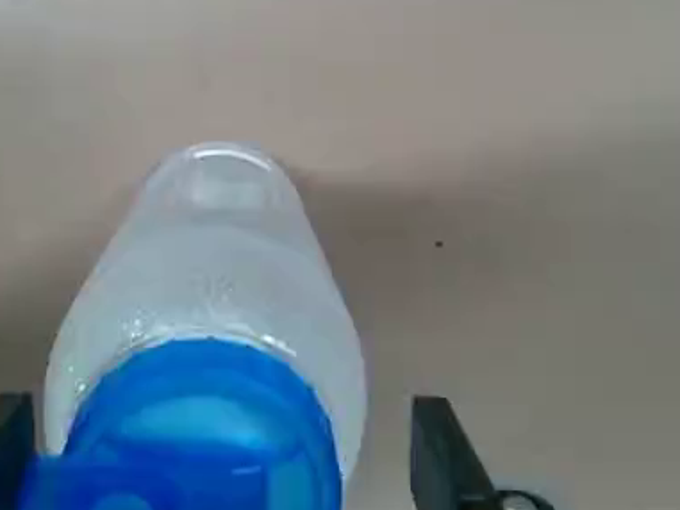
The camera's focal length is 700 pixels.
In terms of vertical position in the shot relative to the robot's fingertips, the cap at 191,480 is further down.
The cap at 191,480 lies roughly 3 centimetres from the fingertips.
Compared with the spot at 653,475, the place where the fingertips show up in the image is higher.
